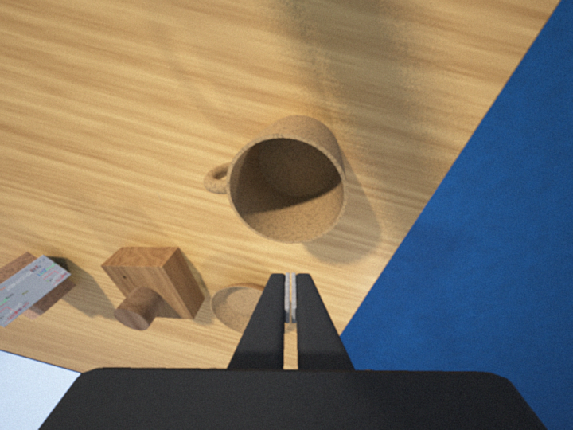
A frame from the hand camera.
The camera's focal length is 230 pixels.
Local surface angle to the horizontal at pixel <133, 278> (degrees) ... 0
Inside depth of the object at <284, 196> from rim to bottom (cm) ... 6.2
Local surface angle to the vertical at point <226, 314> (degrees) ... 41
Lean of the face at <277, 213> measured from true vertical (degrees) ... 2
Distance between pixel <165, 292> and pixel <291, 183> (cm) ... 20.9
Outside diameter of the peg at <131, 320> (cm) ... 4.2
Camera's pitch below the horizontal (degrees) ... 56
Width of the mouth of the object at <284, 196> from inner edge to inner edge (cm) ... 7.1
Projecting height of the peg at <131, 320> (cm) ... 3.1
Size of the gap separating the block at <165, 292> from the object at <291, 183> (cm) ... 13.6
